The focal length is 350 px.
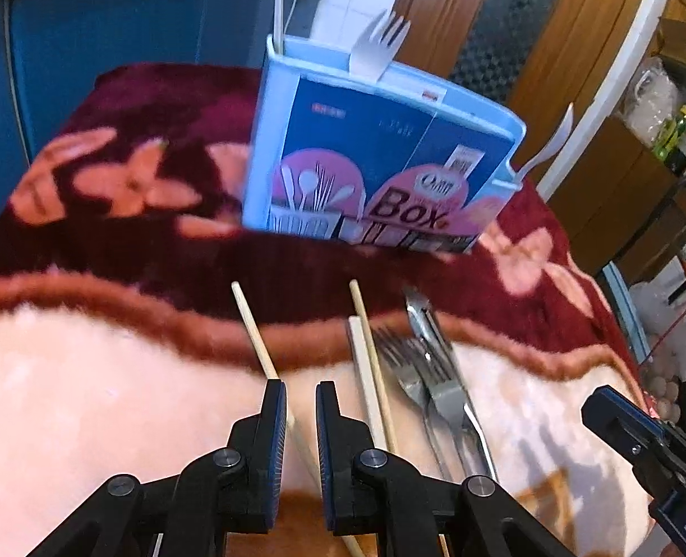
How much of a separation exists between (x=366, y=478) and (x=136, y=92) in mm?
410

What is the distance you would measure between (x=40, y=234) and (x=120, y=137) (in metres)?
0.12

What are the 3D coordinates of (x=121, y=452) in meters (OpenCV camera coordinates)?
(-0.092, 0.073, 0.110)

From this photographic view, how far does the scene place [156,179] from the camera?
0.23m

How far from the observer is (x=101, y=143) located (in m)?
0.22

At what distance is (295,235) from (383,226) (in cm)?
5.7

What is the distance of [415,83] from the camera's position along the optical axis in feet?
0.69

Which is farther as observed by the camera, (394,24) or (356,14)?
(356,14)

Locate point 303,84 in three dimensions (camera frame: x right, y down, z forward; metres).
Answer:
(-0.015, -0.088, 0.139)

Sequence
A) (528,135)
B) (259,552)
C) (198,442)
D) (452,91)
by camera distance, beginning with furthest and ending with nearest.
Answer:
(528,135) → (452,91) → (198,442) → (259,552)

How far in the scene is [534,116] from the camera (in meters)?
1.18

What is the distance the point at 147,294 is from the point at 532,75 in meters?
1.50

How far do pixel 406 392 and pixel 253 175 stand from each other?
14.8 cm

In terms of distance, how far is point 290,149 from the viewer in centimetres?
16.9

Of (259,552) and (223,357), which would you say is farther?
(223,357)

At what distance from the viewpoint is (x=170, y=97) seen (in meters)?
0.30

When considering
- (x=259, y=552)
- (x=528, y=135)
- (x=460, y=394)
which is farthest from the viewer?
(x=528, y=135)

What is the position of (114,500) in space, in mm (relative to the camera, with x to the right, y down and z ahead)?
(-48, 47, 51)

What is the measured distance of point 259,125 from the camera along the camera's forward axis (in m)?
0.17

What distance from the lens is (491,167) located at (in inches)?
7.34

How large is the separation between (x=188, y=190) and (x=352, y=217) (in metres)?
0.12

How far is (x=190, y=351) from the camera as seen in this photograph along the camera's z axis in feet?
0.49
